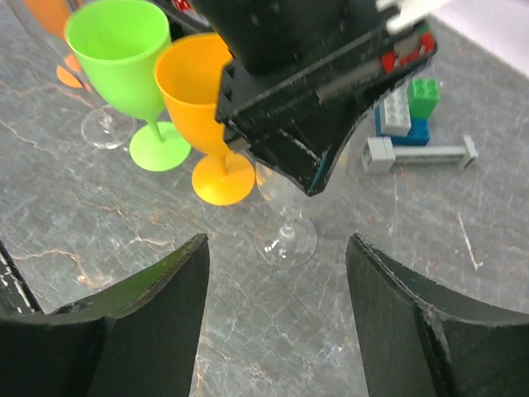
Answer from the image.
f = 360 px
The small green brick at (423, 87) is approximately 3.6 centimeters in width.
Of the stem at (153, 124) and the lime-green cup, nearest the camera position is the lime-green cup.
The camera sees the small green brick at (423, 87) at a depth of 44.3 centimeters.
